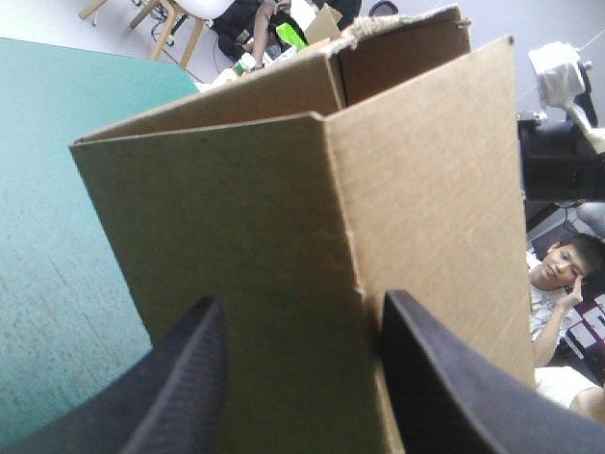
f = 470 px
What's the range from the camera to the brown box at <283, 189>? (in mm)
Approximately 115 millimeters.
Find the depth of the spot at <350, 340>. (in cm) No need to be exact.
Depth: 12 centimeters.
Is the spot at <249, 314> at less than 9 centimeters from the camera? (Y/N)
N
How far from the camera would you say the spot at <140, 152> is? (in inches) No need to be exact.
About 6 inches from the camera.
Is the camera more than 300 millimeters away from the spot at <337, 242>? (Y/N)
N
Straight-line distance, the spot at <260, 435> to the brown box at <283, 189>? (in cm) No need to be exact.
Approximately 10 centimeters.
